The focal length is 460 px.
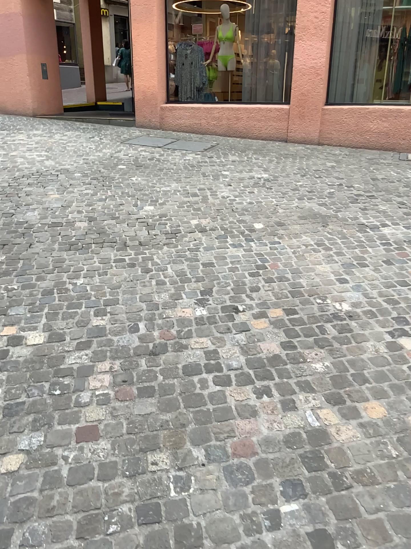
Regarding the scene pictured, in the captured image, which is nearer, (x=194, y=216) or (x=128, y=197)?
(x=194, y=216)

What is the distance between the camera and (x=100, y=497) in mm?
1627

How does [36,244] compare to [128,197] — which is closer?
[36,244]

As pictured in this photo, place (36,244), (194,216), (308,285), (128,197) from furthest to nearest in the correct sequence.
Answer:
1. (128,197)
2. (194,216)
3. (36,244)
4. (308,285)

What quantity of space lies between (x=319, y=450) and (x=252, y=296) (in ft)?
4.04

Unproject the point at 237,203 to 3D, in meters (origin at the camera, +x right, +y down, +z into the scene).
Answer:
(0.33, -0.64, 4.50)

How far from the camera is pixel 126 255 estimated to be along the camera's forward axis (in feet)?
11.3

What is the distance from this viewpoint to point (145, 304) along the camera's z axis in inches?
110

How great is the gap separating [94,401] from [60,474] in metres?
0.40

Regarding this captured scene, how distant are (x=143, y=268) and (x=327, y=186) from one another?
2.65 m

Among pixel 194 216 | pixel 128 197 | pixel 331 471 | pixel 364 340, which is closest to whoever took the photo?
pixel 331 471

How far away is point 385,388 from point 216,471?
0.93 m

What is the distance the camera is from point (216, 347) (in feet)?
7.94

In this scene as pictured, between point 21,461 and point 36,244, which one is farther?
point 36,244

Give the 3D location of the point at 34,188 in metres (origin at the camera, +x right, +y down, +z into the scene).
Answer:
(-1.79, -0.84, 4.78)

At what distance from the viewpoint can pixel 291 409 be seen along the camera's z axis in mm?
2016

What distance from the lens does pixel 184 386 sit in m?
2.15

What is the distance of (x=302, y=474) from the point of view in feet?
5.61

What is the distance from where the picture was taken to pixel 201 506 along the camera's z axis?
160cm

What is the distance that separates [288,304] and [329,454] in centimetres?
114

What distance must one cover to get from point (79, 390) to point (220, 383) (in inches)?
26.0

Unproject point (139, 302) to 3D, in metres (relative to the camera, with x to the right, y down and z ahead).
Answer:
(-0.41, 0.21, 2.82)

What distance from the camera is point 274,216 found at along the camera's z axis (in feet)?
13.8
